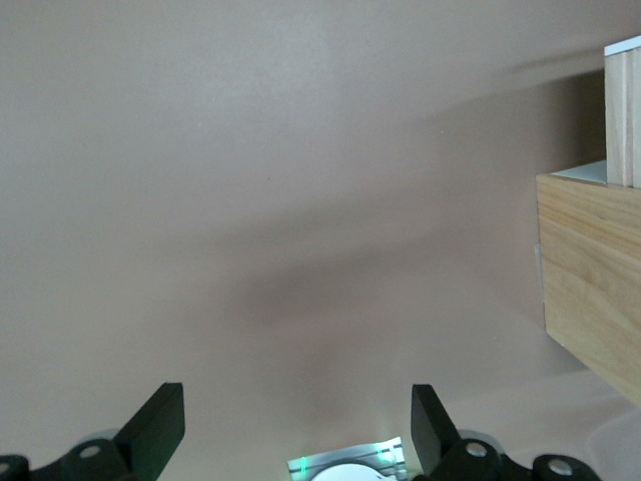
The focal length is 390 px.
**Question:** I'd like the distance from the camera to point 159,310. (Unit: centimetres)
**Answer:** ~55.0 centimetres

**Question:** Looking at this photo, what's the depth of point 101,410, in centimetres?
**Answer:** ~59.3 centimetres

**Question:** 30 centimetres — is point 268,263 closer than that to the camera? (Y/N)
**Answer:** N

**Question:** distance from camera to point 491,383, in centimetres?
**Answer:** ~62.9 centimetres

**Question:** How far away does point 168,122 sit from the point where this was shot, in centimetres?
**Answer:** ~47.7 centimetres

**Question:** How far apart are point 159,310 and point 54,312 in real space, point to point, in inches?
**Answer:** ~5.7 inches

